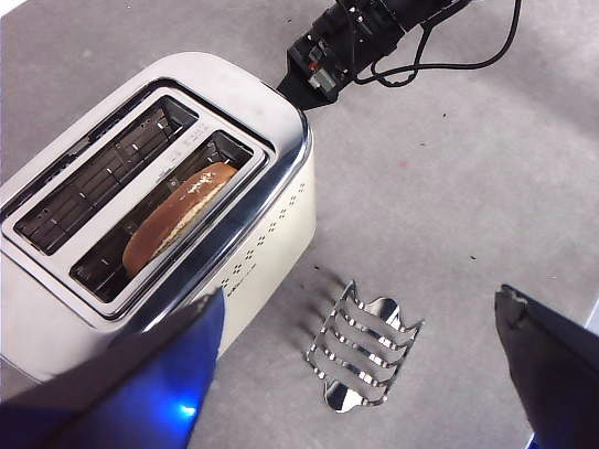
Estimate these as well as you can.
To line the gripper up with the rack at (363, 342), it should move 0.002 m right and 0.226 m down.
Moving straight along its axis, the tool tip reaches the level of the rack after 0.293 m.
